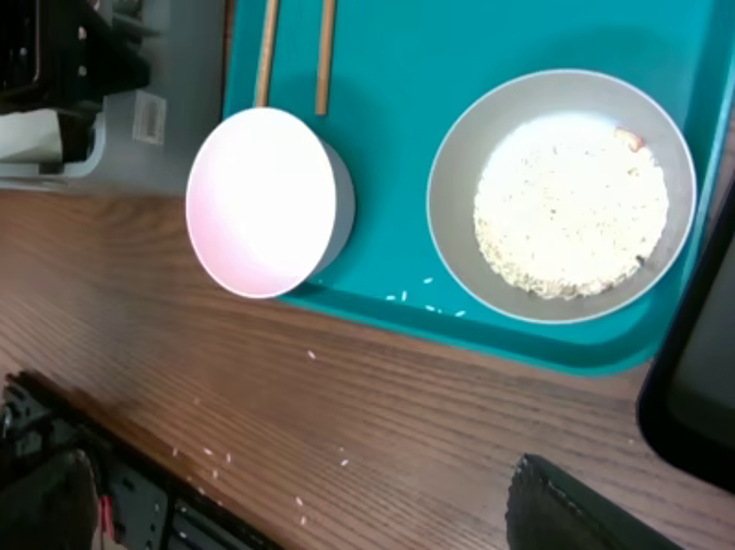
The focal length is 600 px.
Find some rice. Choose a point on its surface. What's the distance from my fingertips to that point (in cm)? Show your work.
Where the fingertips would meet: at (297, 485), depth ≈ 9.5 cm
Rice: at (571, 195), depth ≈ 30.8 cm
Ahead = object depth - fingertip depth = 30.8 - 9.5 = 21.3 cm
Right of the fingertips ≈ 14.1 cm
Down from the fingertips ≈ -7.1 cm
Straight-line distance = √(ahead² + right² + down²) = √(21.3² + 14.1² + (-7.1)²) = 26.5 cm
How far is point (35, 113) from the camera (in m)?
0.390
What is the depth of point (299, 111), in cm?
41.3
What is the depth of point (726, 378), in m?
0.278
